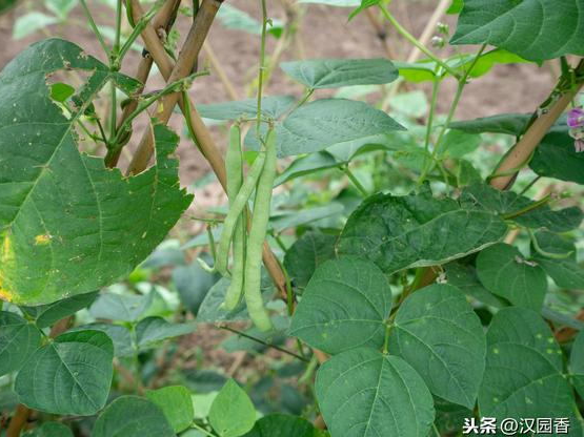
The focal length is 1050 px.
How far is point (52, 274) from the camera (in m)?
0.622
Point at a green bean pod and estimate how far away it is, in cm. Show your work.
Location: (259, 236)
Endpoints: (255, 325), (272, 129)
Span in the image = √((272 − 255)² + (325 − 129)²) = 197 px
Real span ≈ 12.2 cm
Depth = focal length × real span / span in the image = 1050 × 12.2 / 197 = 65.0 cm
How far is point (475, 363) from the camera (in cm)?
65.1
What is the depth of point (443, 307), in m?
0.670
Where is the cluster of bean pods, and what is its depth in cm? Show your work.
Location: (238, 226)
Endpoints: (238, 127), (255, 325)
Span in the image = √((255 − 238)² + (325 − 127)²) = 199 px
Real span ≈ 12.3 cm
Depth = focal length × real span / span in the image = 1050 × 12.3 / 199 = 64.9 cm
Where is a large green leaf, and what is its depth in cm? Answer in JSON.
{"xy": [45, 188], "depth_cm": 61.6}
